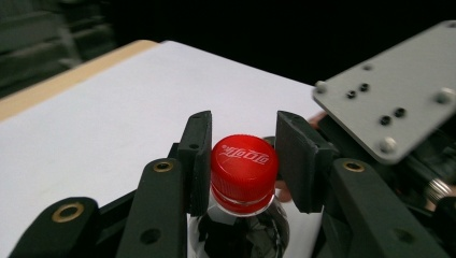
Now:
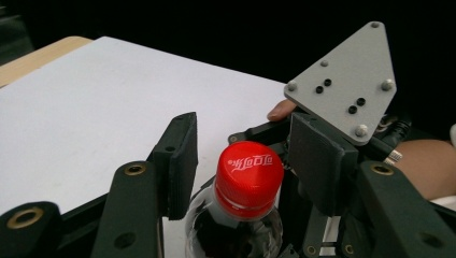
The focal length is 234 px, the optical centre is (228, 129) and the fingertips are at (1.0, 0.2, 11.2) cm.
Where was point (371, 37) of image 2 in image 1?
[442, 38]
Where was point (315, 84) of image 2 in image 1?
[349, 88]
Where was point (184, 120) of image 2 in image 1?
[201, 119]
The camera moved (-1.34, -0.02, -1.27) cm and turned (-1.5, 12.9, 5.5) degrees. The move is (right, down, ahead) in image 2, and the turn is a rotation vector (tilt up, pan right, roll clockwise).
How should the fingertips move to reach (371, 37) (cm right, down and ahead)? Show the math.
Match in image 1: (442, 38)
Lens distortion: too large to triangulate
Depth ~ 16.2 cm
Right of the camera ~ 10.0 cm
Down from the camera ~ -6.5 cm
Offset = (right, down, depth) - fingertips = (10.0, -6.5, 16.2) - (1.0, 0.2, 11.2) = (9.0, -6.7, 5.0) cm
Between the fingers? no
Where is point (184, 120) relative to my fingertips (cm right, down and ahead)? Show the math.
Match in image 1: (201, 119)
Lens distortion: small
With the camera's turn undone = (201, 119) rotated by (1.5, -12.9, -5.5) degrees = (144, 118)
Disparity in x = 144 - 184 = -40 px
Pixels from centre = 144 - 228 = -84 px
Depth = (focal length * move right - pixels from centre * move ahead) / disparity = (234 * (-1.34) - (-84) * (-1.27)) / (-40) = (-313.56 - 106.68) / (-40) = -420.24 / (-40) = 10.5 cm
Right of the camera = (x - centre x) * depth / focal length = (184 - 228) * 10.5 / 234 = -2.0 cm
Down from the camera = (y - centre y) * depth / focal length = (120 - 129) * 10.5 / 234 = -0.4 cm
Offset = (right, down, depth) - fingertips = (-2.0, -0.4, 10.5) - (1.0, 0.2, 11.2) = (-3.0, -0.6, -0.7) cm
Between the fingers? maybe
